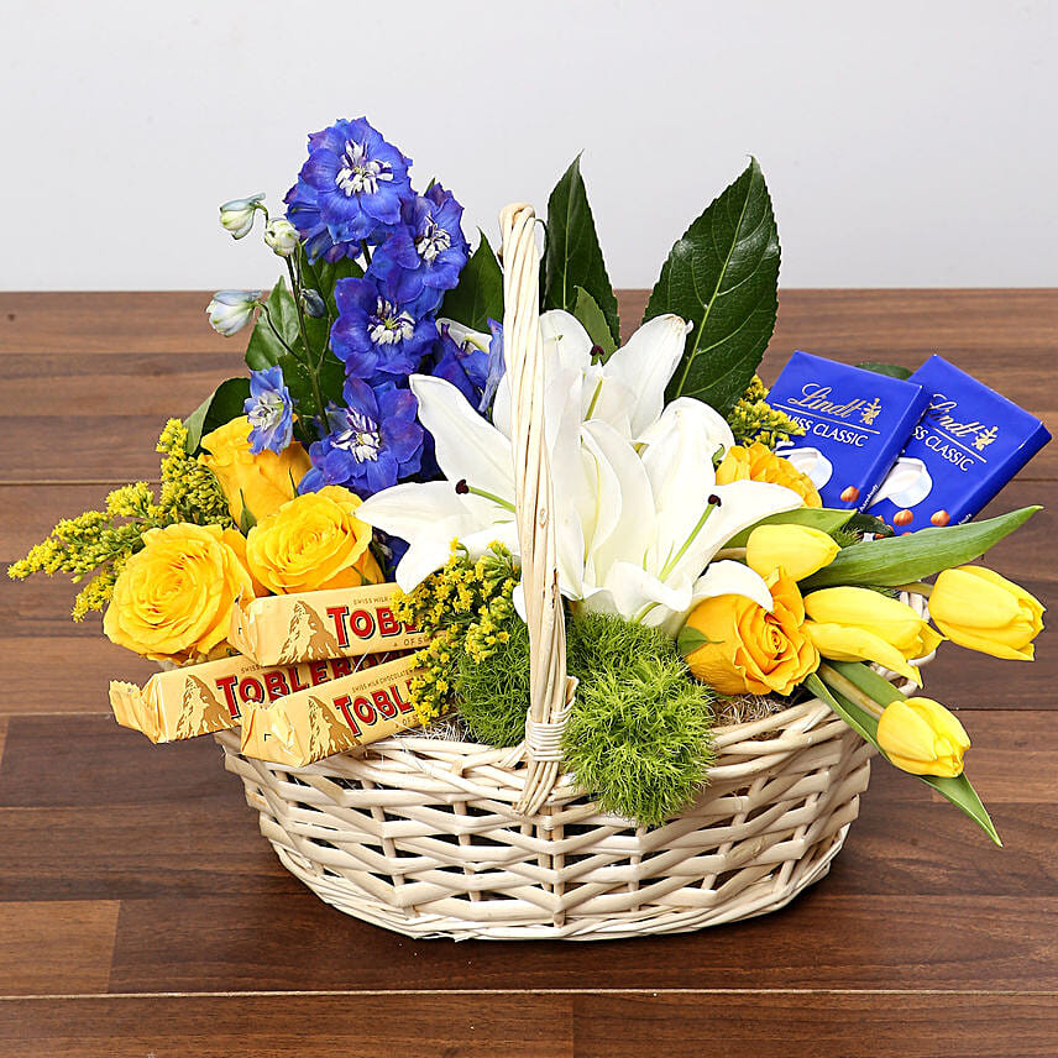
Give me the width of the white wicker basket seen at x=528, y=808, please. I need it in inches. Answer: approximately 13 in
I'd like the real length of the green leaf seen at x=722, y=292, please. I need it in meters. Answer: approximately 0.15 m
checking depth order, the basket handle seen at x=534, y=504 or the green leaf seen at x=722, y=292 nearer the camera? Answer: the basket handle
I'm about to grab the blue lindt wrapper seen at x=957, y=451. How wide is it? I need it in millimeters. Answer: approximately 88 mm
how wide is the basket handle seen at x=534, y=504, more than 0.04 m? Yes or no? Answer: no
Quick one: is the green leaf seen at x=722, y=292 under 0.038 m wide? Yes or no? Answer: no
